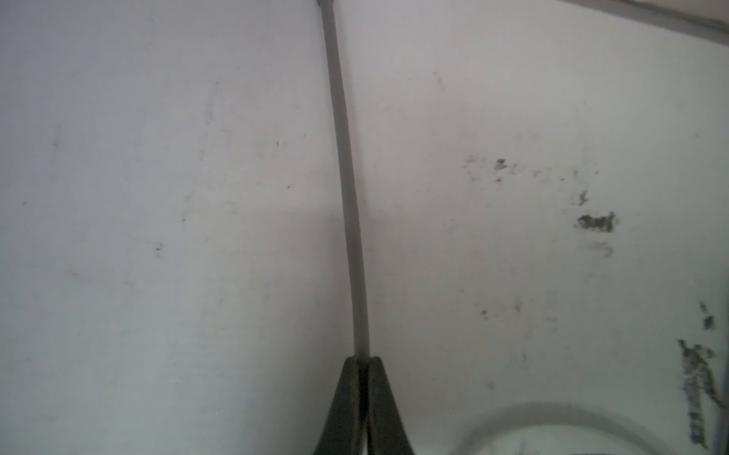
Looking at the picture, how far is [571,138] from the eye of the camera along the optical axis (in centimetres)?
14.9

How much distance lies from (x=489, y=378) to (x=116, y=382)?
0.147m

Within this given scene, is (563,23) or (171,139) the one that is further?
(563,23)

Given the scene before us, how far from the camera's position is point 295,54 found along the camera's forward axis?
0.418 ft

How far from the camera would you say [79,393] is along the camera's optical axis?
0.289 feet

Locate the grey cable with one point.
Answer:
(347, 197)

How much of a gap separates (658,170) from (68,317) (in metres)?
0.301

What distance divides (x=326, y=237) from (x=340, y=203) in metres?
0.016

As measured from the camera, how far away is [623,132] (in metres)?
0.158

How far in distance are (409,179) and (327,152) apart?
0.136 feet

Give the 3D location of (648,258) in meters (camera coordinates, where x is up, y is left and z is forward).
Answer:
(-0.018, -0.160, 0.143)

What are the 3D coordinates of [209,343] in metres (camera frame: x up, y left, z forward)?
(-0.043, 0.059, 0.098)

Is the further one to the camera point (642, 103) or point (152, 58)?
point (642, 103)

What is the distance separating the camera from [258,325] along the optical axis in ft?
0.334

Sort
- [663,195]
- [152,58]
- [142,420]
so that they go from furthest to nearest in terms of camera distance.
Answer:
[663,195]
[152,58]
[142,420]

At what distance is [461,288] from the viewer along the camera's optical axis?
12.0 centimetres

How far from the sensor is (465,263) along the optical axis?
123mm

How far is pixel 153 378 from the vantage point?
92mm
